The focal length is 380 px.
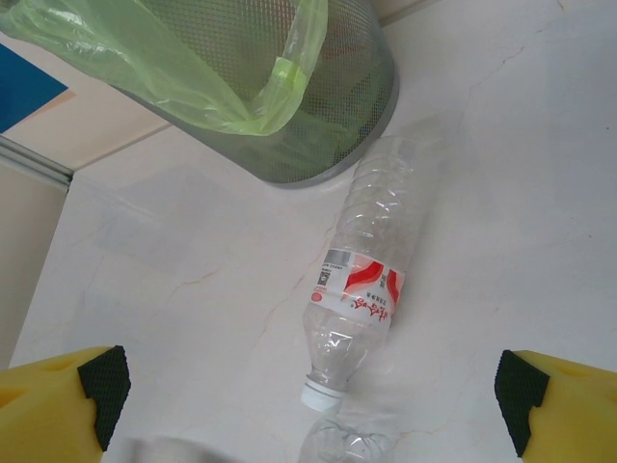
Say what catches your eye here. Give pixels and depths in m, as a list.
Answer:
- red-and-white label (370, 280): 0.279 m
- bin (318, 116): 0.336 m

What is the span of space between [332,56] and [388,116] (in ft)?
0.366

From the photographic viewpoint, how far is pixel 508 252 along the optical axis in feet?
0.947

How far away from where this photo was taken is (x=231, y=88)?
259mm

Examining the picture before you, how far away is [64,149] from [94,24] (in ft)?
2.302

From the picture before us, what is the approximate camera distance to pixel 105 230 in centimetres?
63.6

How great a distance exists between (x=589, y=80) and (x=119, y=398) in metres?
0.383

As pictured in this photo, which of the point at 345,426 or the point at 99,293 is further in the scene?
the point at 99,293

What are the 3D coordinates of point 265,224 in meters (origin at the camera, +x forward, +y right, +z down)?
(0.438, -0.047, -0.008)

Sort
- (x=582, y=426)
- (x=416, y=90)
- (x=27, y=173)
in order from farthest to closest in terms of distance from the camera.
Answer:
(x=27, y=173) > (x=416, y=90) > (x=582, y=426)

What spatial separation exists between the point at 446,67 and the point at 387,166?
15.4 centimetres

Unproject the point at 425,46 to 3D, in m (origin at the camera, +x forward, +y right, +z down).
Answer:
(0.409, 0.129, -0.201)

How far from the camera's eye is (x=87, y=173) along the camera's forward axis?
2.513 feet

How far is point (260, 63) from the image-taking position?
0.259 m

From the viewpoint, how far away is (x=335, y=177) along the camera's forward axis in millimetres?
408

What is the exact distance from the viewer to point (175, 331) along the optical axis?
1.484ft

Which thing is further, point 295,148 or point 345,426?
point 295,148

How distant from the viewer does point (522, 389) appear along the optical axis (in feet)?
0.276
